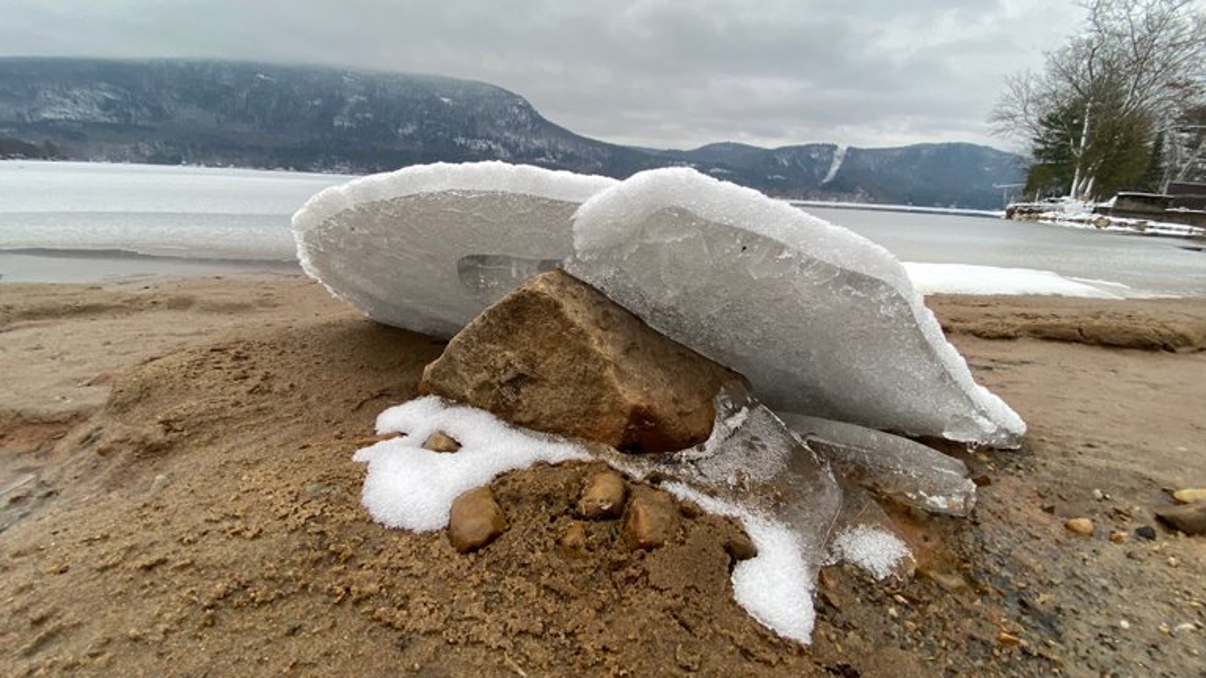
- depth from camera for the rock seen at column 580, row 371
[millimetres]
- 674 mm
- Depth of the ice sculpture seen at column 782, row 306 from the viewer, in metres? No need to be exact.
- 0.67 m
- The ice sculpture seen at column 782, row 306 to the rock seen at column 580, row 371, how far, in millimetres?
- 213 mm
